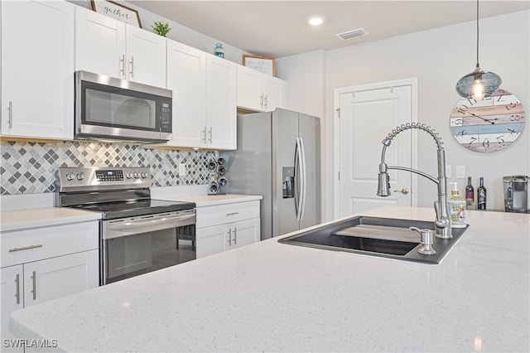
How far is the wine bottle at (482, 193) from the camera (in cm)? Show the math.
Edge pixels: (481, 177), (481, 209)
Real size ≈ 29.4 cm
Size in pixels = 209 - 177 = 32 px
Focal length ≈ 360 px
Depth = focal length * real size / size in pixels = 360 * 29.4 / 32 = 330.8 cm
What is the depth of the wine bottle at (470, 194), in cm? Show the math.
Edge pixels: (469, 176), (470, 209)
Real size ≈ 29.7 cm
Size in pixels = sqrt((470 - 469)^2 + (209 - 176)^2) = 33 px
Depth = focal length * real size / size in pixels = 360 * 29.7 / 33 = 324.0 cm
